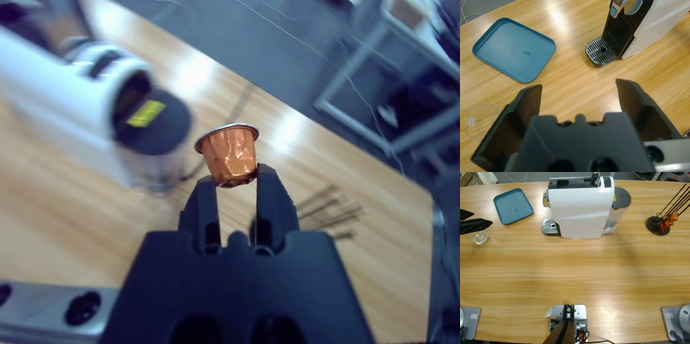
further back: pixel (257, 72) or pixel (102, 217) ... pixel (257, 72)
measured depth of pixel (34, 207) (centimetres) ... 32.9
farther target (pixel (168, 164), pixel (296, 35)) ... pixel (296, 35)
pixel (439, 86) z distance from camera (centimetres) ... 149.5
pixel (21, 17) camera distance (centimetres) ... 21.7
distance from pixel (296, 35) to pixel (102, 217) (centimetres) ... 245.5
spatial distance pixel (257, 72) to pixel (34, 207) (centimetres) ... 176.0
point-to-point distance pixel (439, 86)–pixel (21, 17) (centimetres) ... 219.5
